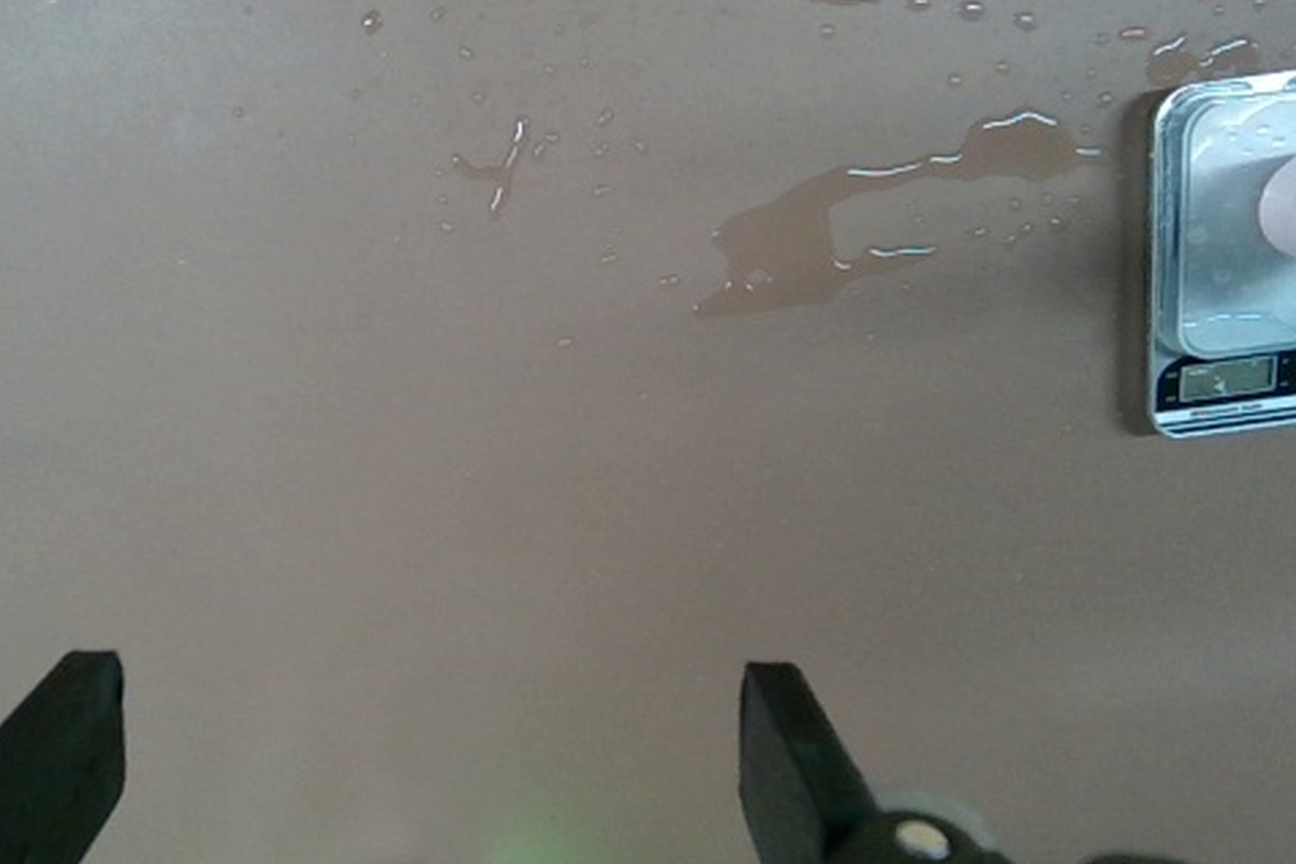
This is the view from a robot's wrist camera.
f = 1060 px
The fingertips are 446 millimetres off the table.
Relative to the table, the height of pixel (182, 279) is 0 millimetres.
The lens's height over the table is 590 millimetres.
